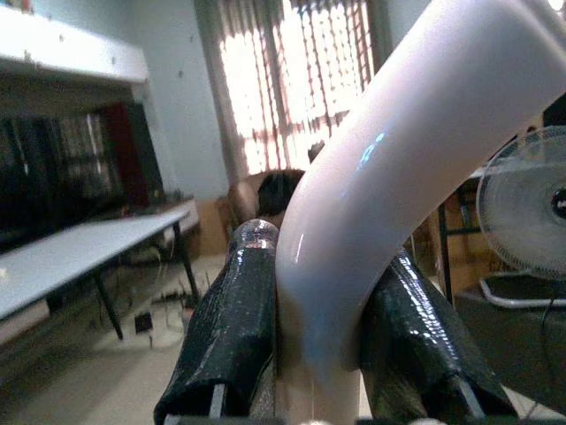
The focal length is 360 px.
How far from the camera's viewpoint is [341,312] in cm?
6.8

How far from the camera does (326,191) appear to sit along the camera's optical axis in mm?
65

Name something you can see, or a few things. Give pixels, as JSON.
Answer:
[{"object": "curved white dustpan grip", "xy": [398, 150]}]

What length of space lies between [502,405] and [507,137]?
0.052m

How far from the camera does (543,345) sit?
0.906m

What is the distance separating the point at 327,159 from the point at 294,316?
0.031m

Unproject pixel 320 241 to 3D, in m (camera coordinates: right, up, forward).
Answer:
(0.007, -0.006, 0.065)

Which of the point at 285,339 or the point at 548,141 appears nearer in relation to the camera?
the point at 285,339

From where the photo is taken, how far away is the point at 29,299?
98.8cm

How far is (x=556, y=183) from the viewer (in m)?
0.928

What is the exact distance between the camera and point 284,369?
2.96 inches

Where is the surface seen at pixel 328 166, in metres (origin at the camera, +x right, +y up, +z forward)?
(0.008, 0.008, 0.066)

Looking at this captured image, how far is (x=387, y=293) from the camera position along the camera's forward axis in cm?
6.4

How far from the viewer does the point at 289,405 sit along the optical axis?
7.6cm

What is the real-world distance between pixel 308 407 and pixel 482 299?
47.00 inches
